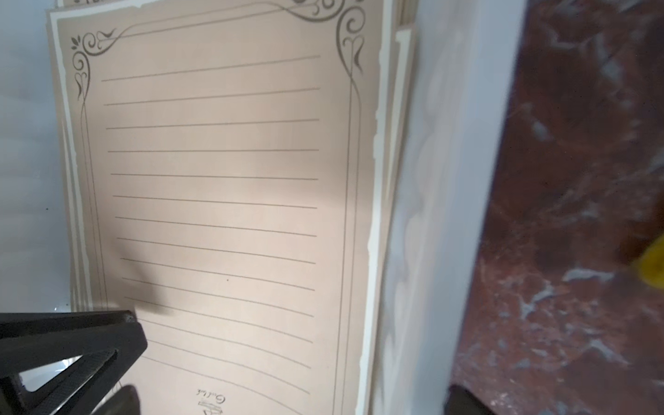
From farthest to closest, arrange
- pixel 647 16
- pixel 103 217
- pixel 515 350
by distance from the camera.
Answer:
pixel 103 217, pixel 515 350, pixel 647 16

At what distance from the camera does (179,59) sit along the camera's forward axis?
0.15 metres

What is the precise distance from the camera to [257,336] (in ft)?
0.52

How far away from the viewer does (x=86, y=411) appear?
0.435ft

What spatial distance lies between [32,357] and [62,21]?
0.16 m

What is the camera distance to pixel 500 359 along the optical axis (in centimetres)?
14.3

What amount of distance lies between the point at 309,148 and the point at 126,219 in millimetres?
117

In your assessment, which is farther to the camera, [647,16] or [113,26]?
[113,26]

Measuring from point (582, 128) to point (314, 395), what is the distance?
15.3 centimetres

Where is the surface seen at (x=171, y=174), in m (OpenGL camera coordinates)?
(-0.087, 0.016, -0.158)

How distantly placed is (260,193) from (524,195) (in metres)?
0.11

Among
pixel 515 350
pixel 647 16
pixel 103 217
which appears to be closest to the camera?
pixel 647 16

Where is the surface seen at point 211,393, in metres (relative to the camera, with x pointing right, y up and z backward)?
(-0.071, -0.102, -0.172)

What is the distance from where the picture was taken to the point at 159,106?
15.4cm

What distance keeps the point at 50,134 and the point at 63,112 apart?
18 millimetres

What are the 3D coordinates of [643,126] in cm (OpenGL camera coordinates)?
(10.4, 2.5, -12.3)

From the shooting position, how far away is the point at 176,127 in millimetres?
154

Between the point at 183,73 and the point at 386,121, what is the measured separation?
0.10 metres

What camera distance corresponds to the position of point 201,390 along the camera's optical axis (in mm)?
173

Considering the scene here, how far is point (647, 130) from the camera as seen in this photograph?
0.12 metres

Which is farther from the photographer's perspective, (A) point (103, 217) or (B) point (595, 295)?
(A) point (103, 217)

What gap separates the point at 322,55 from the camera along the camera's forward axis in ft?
0.44
